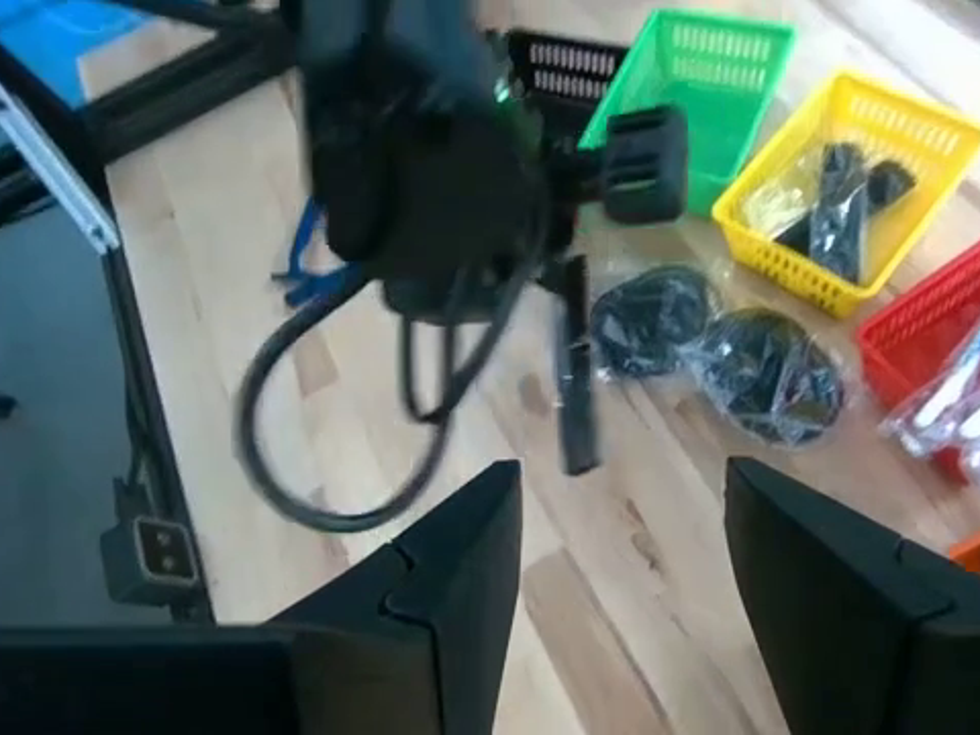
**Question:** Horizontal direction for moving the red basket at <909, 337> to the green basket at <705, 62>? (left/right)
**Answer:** left

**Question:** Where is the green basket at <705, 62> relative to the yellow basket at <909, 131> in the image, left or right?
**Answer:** left

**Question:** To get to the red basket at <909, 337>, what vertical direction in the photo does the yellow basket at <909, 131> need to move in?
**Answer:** down

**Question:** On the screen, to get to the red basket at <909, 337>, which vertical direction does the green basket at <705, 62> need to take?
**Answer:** down

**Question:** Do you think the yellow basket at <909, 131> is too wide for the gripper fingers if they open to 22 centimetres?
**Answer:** no

